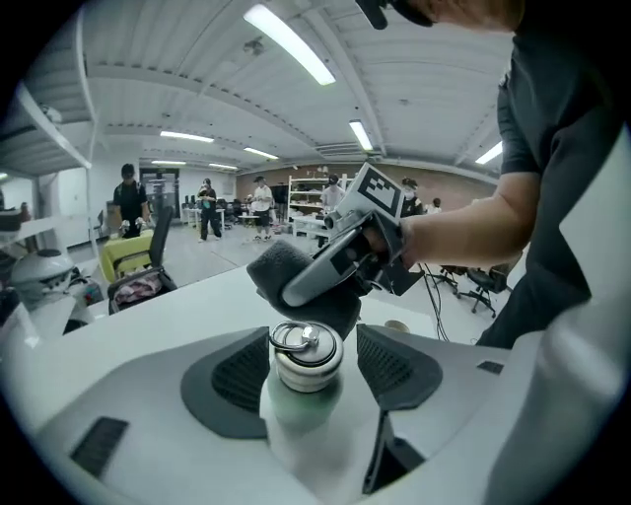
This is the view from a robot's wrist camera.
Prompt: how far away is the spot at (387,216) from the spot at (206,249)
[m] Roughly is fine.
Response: 3.6

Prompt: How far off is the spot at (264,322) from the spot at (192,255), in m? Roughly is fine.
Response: 3.1

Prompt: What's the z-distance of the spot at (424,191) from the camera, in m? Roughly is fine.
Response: 3.3

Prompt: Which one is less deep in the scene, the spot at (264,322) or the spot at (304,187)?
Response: spot at (264,322)

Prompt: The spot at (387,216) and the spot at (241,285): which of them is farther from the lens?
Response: spot at (241,285)

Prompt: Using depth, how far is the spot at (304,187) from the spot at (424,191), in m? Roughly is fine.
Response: 3.6

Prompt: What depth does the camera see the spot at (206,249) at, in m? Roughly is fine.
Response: 2.9

